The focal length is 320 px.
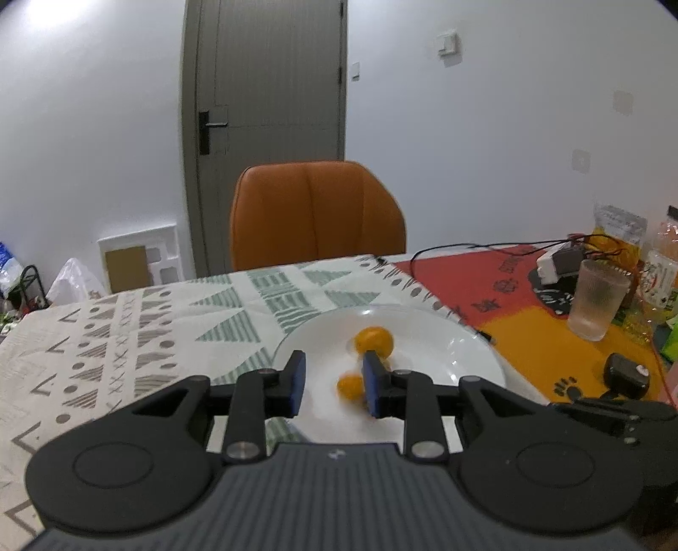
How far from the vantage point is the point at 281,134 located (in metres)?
1.532

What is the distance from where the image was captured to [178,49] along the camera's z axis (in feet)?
3.626

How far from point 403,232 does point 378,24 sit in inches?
44.87

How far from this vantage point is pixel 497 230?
88.7 cm

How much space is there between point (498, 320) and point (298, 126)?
151.5 centimetres

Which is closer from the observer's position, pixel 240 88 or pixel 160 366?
pixel 160 366

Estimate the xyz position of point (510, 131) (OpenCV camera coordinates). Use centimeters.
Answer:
(50.7, -44.0, 73.7)

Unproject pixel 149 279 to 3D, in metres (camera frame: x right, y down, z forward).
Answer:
(-0.994, -0.021, 1.470)

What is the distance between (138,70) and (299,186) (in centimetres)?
123.5

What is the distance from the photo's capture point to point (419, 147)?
1.135 metres

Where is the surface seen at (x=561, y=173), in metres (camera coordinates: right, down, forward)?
(0.581, -0.282, 0.626)

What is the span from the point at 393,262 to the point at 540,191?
0.513 metres

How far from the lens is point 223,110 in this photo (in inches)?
53.40

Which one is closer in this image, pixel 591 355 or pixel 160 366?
pixel 160 366

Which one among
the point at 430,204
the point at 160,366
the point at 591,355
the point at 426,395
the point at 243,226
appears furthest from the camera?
the point at 430,204

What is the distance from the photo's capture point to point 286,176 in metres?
0.766

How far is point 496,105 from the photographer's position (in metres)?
0.749

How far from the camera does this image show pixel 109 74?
39.27 inches

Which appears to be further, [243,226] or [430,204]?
[430,204]

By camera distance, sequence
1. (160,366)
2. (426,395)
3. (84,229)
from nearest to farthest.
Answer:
(426,395) < (160,366) < (84,229)

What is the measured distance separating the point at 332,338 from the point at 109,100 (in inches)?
65.26

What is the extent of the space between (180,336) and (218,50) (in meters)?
1.565

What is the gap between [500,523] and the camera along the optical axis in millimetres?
36
